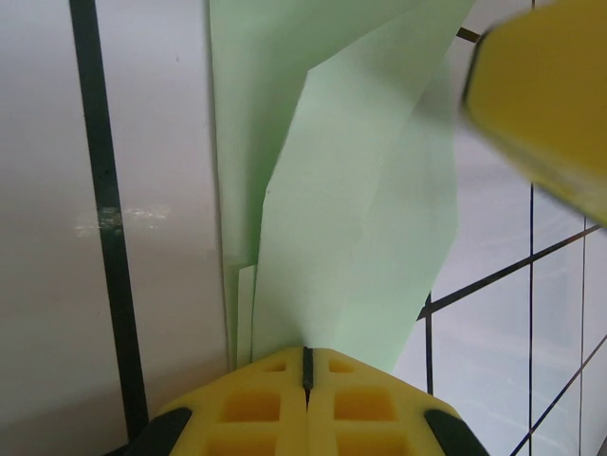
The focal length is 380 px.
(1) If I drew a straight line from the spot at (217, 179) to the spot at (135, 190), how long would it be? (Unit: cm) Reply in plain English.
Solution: The estimated distance from the spot at (135, 190) to the spot at (217, 179) is 1.7 cm.
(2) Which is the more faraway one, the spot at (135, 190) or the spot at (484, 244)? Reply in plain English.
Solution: Depth comparison of the spot at (135, 190) and the spot at (484, 244): the farther is the spot at (484, 244).
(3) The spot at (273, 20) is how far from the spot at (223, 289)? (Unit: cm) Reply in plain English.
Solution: The spot at (223, 289) and the spot at (273, 20) sit about 6.2 cm from each other.
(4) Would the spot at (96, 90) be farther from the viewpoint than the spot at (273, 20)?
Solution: no
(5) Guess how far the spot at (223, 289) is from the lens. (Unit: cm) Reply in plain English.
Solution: In camera coordinates, the spot at (223, 289) has a depth of 8.2 cm.
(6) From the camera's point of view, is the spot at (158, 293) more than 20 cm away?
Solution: no
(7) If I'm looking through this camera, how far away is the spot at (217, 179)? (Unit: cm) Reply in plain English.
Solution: The distance between the camera and the spot at (217, 179) comes out to 7.9 cm.
